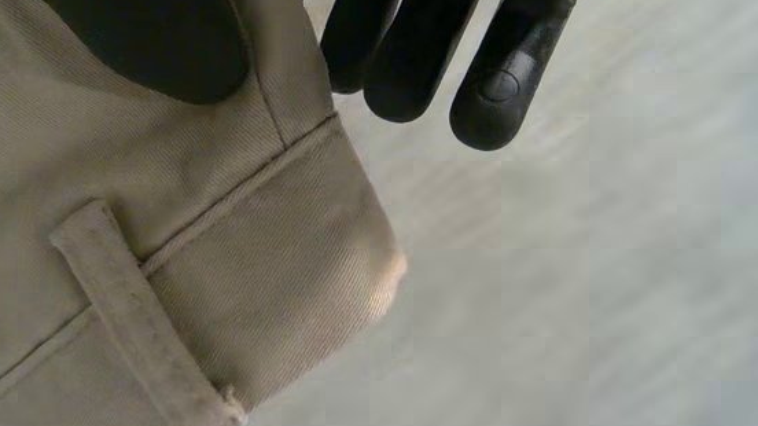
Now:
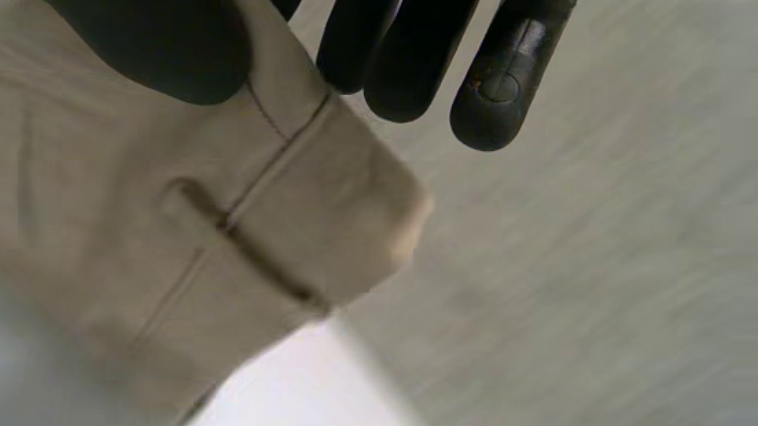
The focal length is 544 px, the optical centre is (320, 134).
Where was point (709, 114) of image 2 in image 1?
[560, 280]
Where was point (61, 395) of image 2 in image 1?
out of view
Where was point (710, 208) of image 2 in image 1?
[580, 395]
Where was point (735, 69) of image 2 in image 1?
[576, 227]
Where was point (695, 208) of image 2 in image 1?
[564, 397]
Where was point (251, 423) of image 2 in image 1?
out of view
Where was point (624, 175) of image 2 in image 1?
[482, 361]
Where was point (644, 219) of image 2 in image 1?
[512, 417]
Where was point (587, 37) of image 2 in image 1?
[423, 195]
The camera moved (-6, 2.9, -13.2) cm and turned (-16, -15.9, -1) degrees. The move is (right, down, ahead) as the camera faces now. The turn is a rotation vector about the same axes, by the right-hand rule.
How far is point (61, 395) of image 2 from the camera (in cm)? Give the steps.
Match in image 1: out of view, so can't triangulate
Depth ≈ 35.6 cm
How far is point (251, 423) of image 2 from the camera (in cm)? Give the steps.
Match in image 1: out of view, so can't triangulate
Depth ≈ 47.2 cm
